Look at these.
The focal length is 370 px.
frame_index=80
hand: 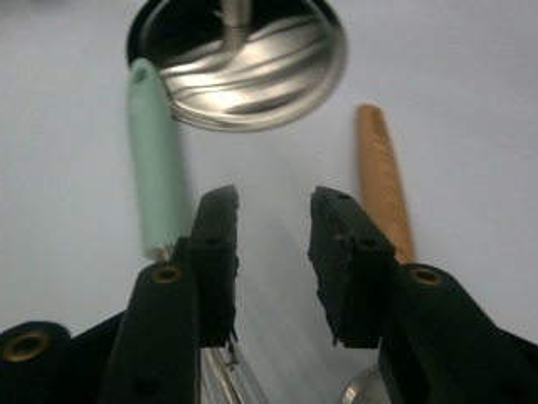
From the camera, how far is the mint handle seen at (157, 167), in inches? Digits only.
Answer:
7.3
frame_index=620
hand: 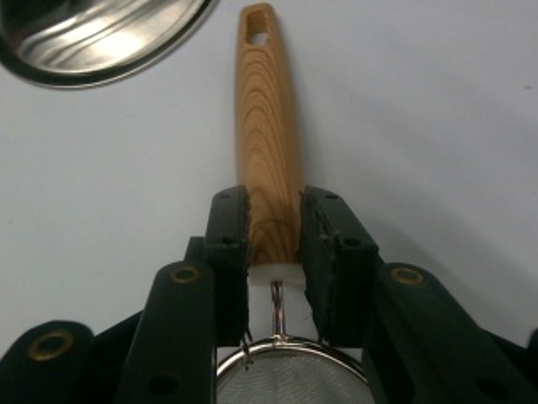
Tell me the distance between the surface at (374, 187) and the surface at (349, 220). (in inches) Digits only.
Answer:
2.5
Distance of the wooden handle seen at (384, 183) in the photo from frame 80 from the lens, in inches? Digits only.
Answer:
7.3
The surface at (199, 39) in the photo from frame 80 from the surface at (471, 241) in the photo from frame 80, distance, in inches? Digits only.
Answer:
8.0
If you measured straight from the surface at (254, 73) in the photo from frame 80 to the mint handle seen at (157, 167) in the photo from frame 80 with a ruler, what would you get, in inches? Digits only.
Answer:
3.7
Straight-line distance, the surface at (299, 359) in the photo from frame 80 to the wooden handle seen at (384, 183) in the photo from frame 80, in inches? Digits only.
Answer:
3.7
